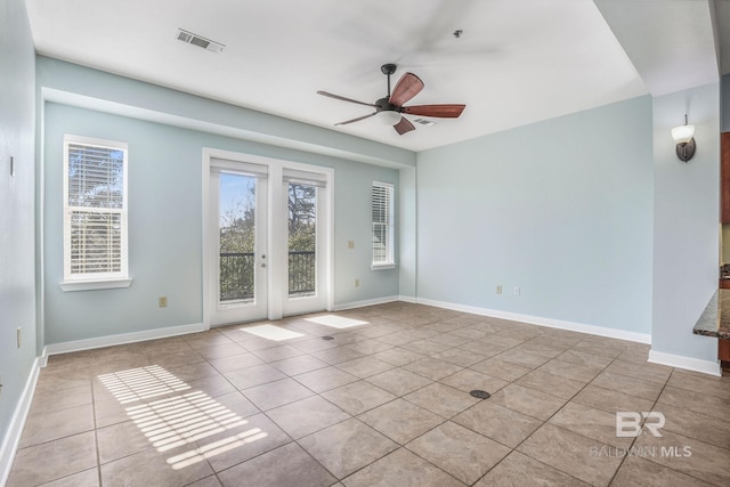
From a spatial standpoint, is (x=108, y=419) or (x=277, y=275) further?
(x=277, y=275)

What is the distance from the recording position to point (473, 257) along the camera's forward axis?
5.75 m

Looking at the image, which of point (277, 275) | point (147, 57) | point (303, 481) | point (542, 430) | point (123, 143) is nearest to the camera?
point (303, 481)

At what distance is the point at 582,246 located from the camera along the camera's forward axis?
457cm

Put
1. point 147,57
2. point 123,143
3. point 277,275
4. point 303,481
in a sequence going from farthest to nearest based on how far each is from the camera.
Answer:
point 277,275 > point 123,143 > point 147,57 > point 303,481

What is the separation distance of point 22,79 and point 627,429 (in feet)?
15.6

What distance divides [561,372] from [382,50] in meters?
3.30

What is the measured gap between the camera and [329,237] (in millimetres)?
5961

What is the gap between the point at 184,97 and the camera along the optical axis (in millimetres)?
4066

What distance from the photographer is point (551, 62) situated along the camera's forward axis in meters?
3.29

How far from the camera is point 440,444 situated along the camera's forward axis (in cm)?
209

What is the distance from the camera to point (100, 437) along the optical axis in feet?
7.11

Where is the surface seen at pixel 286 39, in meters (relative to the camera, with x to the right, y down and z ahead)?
(-0.66, -1.72, 2.98)

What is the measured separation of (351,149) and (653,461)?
16.2 ft

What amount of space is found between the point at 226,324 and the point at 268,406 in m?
2.68

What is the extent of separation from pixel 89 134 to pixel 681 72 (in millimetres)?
5735

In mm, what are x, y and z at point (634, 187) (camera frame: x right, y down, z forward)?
(3143, -651, 4129)

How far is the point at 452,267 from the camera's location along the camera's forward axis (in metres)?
6.07

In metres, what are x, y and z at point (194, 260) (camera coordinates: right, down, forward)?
(-2.21, 0.22, 4.59)

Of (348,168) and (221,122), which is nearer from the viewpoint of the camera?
(221,122)

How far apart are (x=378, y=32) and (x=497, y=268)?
3.85 meters

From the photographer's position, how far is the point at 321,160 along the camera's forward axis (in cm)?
583
